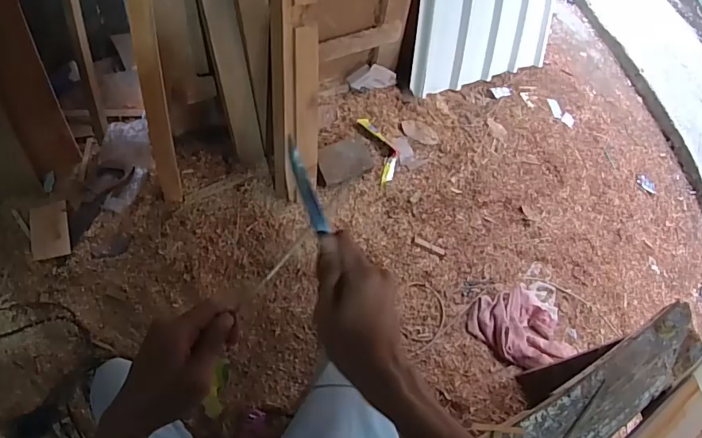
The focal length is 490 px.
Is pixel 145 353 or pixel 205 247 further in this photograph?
pixel 205 247

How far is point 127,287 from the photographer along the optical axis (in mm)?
1094

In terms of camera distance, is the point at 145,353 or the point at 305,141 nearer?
the point at 145,353

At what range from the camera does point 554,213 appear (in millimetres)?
1541

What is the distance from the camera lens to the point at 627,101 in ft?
6.58

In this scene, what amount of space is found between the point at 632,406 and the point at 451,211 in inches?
32.06

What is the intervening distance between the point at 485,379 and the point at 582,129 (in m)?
1.14

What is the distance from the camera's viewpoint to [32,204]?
110.9 centimetres

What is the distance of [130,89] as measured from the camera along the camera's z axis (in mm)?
1334

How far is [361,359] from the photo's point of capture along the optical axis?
0.36 m

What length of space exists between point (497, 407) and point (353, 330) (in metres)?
0.98

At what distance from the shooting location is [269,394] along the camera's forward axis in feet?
3.66

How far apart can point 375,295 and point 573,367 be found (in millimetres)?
773

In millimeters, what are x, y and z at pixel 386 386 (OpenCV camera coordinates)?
(31, 126, 355)

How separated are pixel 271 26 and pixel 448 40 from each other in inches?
28.23

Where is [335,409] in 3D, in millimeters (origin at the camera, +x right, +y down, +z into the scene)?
(-12, 251, 613)

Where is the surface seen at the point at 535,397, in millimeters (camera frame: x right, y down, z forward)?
(469, 431, 1084)

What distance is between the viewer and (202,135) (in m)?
1.33

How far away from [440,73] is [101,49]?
1155 millimetres

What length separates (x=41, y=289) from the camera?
1.00 m
